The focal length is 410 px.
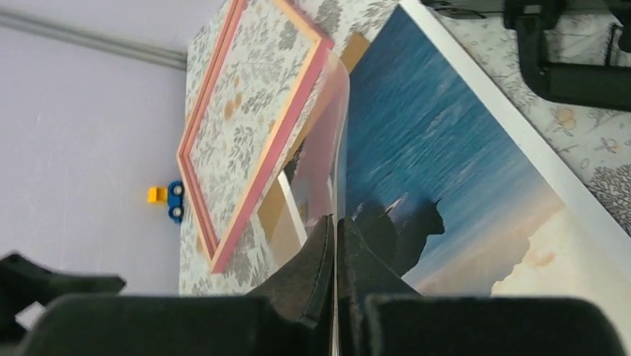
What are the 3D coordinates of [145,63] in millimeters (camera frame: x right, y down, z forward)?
(-405, -276, 985)

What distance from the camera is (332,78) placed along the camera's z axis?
1.616ft

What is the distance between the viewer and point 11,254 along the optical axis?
38.2 centimetres

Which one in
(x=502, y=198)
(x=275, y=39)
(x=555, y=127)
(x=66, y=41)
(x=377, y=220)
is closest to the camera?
(x=555, y=127)

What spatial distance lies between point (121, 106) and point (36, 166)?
20.9cm

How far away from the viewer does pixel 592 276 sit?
24.7 centimetres

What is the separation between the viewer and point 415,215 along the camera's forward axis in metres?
0.370

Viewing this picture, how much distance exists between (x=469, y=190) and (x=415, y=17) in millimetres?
183

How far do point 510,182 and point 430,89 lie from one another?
118 mm

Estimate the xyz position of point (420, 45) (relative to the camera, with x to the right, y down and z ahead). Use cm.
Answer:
(10.1, -12.8, 38.1)

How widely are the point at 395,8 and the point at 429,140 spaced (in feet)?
0.497

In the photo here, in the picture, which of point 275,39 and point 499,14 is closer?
point 499,14

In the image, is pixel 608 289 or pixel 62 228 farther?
pixel 62 228

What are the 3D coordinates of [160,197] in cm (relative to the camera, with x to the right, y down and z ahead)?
(-33.8, 4.3, 90.5)

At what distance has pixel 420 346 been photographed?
0.030 meters

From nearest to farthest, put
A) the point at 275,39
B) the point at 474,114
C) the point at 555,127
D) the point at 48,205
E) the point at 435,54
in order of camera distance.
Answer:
the point at 555,127
the point at 474,114
the point at 435,54
the point at 275,39
the point at 48,205

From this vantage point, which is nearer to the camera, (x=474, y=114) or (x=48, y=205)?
(x=474, y=114)

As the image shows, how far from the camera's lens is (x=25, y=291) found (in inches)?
14.50

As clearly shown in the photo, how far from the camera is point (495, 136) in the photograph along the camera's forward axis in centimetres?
30.9

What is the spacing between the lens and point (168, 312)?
3.4 centimetres

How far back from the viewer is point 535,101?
0.954ft

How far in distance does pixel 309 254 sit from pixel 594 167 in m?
0.241

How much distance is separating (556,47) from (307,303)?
11.69 inches
